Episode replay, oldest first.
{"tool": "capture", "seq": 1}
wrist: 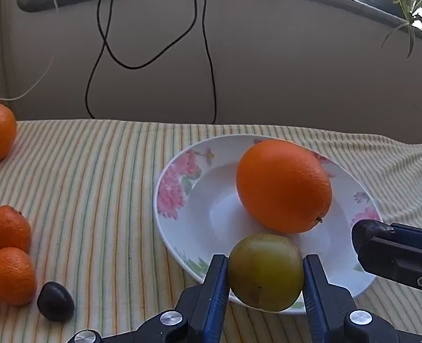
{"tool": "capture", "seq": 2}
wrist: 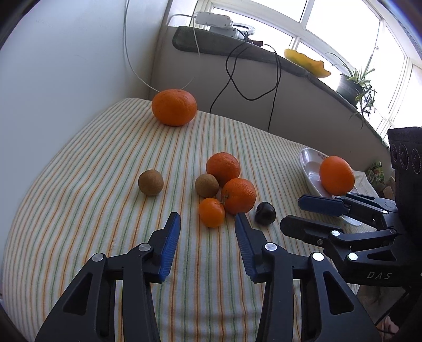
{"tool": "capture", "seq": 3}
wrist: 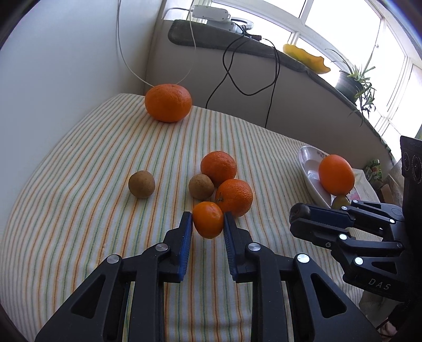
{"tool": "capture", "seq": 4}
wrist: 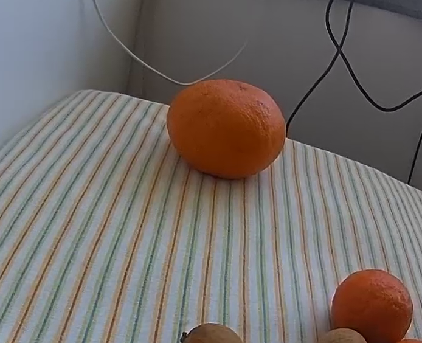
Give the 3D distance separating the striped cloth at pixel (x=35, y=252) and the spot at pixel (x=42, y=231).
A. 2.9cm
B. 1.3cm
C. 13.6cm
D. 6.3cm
B.
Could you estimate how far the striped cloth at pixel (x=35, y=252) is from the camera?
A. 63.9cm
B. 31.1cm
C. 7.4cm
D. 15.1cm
D.
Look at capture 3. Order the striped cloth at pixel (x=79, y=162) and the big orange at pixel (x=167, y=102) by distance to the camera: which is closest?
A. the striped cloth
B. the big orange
A.
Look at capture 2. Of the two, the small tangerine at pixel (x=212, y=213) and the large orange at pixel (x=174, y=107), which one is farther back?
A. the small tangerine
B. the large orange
B.
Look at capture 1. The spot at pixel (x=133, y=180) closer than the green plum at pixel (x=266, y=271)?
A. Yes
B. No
B.
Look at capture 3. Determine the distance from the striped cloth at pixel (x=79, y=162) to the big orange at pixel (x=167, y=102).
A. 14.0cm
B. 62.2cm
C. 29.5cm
A.
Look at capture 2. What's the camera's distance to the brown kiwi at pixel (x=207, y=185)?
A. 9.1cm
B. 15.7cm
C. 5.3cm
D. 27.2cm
B.
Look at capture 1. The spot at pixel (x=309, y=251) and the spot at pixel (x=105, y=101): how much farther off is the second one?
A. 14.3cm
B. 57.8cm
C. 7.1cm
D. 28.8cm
D.
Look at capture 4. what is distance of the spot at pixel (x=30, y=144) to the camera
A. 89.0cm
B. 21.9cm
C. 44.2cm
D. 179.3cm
B.
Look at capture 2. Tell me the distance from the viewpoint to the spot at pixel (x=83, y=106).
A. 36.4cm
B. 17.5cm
B.
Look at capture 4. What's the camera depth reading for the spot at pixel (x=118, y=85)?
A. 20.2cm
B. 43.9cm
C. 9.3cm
B.
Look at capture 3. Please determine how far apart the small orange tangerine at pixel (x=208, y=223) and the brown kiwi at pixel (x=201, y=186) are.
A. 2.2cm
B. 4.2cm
B.
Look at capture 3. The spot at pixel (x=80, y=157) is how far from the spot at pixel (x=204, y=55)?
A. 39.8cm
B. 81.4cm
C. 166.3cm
A.
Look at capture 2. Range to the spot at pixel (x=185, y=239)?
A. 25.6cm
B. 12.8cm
B.
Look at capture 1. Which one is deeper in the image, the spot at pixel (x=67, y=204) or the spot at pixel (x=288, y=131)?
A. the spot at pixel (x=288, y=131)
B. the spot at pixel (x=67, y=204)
A.
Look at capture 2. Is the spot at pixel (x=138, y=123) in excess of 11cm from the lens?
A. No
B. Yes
B.
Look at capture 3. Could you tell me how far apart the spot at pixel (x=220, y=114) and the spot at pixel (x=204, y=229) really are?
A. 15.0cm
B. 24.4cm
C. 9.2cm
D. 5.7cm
B.
